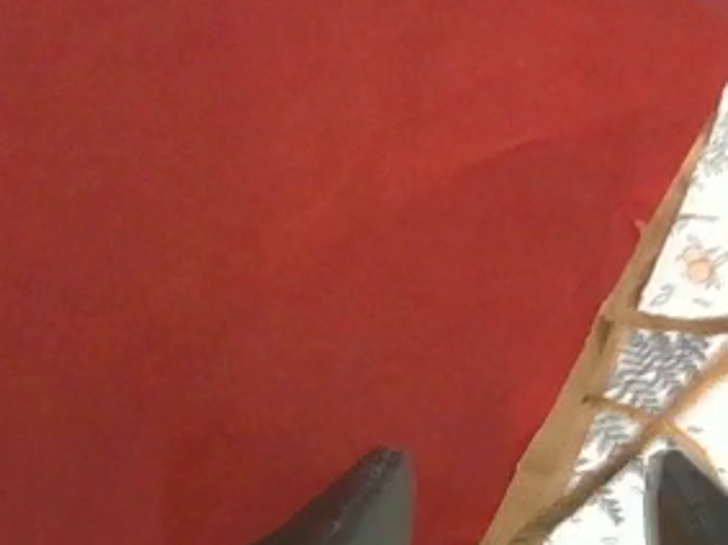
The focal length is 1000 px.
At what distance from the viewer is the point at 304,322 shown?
0.235m

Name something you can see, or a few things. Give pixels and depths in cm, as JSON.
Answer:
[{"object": "paper bag", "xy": [183, 204], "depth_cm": 25.4}]

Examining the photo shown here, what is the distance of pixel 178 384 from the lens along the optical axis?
9.15 inches

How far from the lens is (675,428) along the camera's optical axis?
38.4 centimetres

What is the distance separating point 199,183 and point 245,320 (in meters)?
0.040

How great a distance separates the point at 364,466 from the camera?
13.5 centimetres

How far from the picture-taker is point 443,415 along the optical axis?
0.219 metres

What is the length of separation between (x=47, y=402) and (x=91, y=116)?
0.076 meters

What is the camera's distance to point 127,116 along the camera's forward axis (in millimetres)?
269

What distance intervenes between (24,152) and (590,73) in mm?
143

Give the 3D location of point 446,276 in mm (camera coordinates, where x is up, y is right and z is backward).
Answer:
(-1, 20, -236)

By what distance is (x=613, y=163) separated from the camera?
0.810 feet

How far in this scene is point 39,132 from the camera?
10.63 inches

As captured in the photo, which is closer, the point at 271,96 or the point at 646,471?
the point at 271,96

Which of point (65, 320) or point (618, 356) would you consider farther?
point (618, 356)

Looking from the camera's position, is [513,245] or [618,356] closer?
[513,245]

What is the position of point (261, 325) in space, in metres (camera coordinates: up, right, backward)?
(-0.012, -0.023, -0.236)

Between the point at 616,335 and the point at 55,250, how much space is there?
220mm
